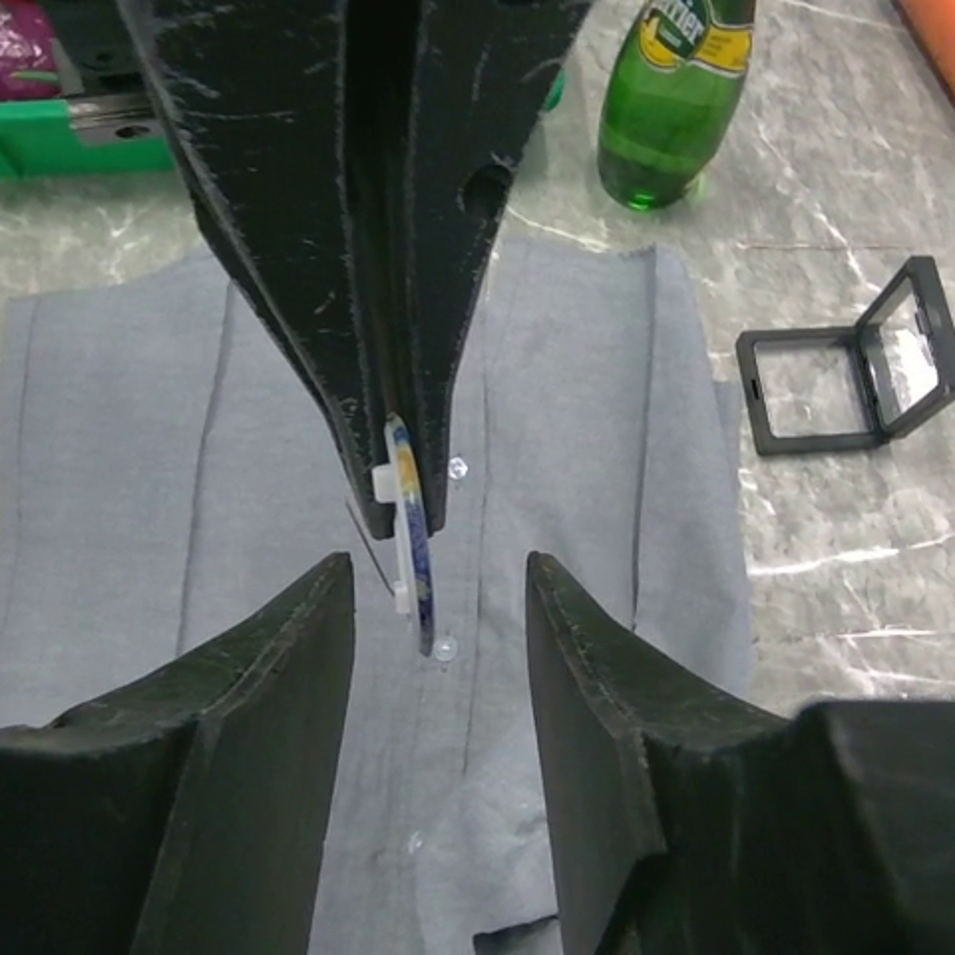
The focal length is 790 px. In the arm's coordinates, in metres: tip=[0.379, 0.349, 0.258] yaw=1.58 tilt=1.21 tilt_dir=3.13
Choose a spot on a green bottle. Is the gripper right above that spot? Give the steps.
Green bottle: at (677, 80)
Where the gripper would land: (436, 570)
Offset right in the picture ≈ 0.112 m
Offset up in the picture ≈ 0.271 m
Picture right, in the arm's axes = (cos(yaw), sin(yaw)) = (cos(1.58), sin(1.58)) = (-0.009, 1.000)
Picture up, in the arm's axes = (-sin(yaw), cos(yaw)) = (-1.000, -0.009)
Move = offset right × picture right + offset up × picture up = 0.112 × (-0.009, 1.000) + 0.271 × (-1.000, -0.009) = (-0.272, 0.110) m
New position = tip + move = (0.379, 0.349) + (-0.272, 0.110) = (0.107, 0.459) m
Length of the move = √((-0.272)² + 0.110²) = 0.293 m
Lined up (within 0.02 m)? 0.293 ≥ 0.02, so no
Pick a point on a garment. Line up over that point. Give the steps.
Garment: at (174, 476)
Where the gripper would land: (436, 570)
Offset right in the picture ≈ -0.134 m
Offset up in the picture ≈ 0.097 m
Picture right, in the arm's axes = (cos(yaw), sin(yaw)) = (cos(1.58), sin(1.58)) = (-0.009, 1.000)
Picture up, in the arm's axes = (-sin(yaw), cos(yaw)) = (-1.000, -0.009)
Move = offset right × picture right + offset up × picture up = -0.134 × (-0.009, 1.000) + 0.097 × (-1.000, -0.009) = (-0.096, -0.135) m
New position = tip + move = (0.379, 0.349) + (-0.096, -0.135) = (0.283, 0.214) m
Length of the move = √((-0.096)² + (-0.135)²) = 0.166 m
Lined up to begin with (within 0.02 m)? 0.166 ≥ 0.02, so no
